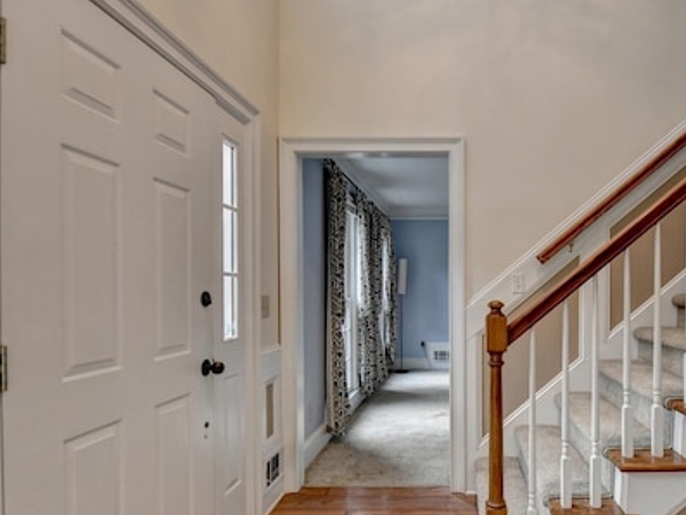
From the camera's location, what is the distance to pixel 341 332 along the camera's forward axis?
13.5 ft

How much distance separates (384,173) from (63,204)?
389cm

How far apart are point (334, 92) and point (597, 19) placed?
1.51 meters

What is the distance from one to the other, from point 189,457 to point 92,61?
139cm

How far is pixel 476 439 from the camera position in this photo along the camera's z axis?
8.93 feet

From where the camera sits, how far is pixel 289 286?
2.97 m

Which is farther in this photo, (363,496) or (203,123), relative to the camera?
(363,496)

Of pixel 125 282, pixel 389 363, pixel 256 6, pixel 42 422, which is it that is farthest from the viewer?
pixel 389 363

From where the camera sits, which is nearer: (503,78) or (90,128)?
(90,128)

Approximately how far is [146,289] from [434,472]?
2.19 meters

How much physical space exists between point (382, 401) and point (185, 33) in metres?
4.14

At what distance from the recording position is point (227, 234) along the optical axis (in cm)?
250

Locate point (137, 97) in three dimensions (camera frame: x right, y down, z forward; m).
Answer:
(-0.65, -0.52, 1.80)

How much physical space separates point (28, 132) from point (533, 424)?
171 centimetres

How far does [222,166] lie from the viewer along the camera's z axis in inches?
94.3

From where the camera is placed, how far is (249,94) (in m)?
2.61

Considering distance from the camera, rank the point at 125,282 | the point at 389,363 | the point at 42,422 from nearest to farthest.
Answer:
the point at 42,422 < the point at 125,282 < the point at 389,363

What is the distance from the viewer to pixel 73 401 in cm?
149

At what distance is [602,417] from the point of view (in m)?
2.03

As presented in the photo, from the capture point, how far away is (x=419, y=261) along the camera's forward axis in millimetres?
7634

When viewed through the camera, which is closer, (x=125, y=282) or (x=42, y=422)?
(x=42, y=422)

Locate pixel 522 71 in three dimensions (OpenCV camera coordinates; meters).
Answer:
(1.00, -1.03, 2.78)

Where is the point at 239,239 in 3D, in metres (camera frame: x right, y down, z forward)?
(-0.48, -0.08, 2.56)
